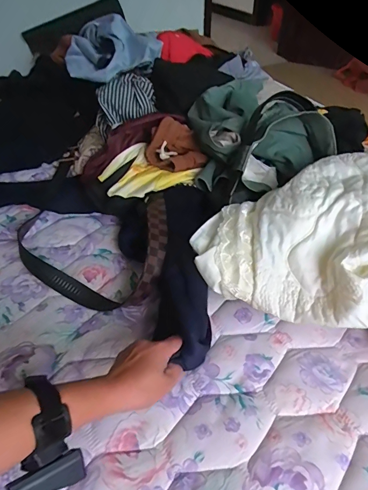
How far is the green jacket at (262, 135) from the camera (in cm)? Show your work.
Edge pixels: (197, 142), (336, 142)
Actual size ≈ 27.7 cm
Apparent size = 336 − 197 = 139 px
Focal length ≈ 360 px
Distance = focal length × actual size / apparent size = 360 × 27.7 / 139 = 71.7 cm
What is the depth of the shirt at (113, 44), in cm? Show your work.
Edge pixels: (66, 68), (156, 33)
Actual size ≈ 26.4 cm
Apparent size = √((156 − 66)² + (68 − 33)²) = 97 px
Distance = focal length × actual size / apparent size = 360 × 26.4 / 97 = 98.0 cm
